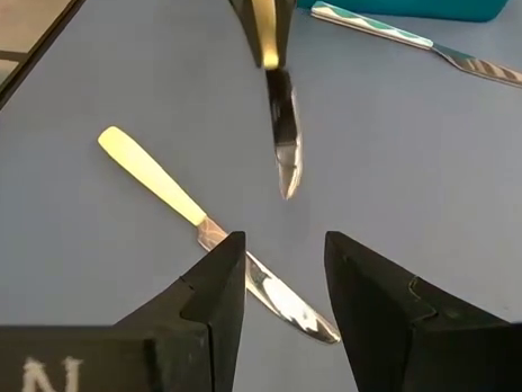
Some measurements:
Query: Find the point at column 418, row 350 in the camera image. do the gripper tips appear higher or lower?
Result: Higher.
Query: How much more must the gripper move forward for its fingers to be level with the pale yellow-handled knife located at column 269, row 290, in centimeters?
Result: 8
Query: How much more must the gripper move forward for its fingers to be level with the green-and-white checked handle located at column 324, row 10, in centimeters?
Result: 30
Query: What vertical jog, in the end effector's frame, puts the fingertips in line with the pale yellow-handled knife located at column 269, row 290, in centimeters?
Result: 7 down
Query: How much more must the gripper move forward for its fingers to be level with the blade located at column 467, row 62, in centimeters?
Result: 24
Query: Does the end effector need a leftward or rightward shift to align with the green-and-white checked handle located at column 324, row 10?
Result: right
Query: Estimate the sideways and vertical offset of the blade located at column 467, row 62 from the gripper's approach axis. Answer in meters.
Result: 0.17 right and 0.05 up
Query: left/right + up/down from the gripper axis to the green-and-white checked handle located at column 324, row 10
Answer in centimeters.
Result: 5 right and 9 up
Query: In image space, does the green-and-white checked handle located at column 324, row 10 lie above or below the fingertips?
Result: Above.
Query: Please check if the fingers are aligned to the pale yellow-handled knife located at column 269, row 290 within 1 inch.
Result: No.
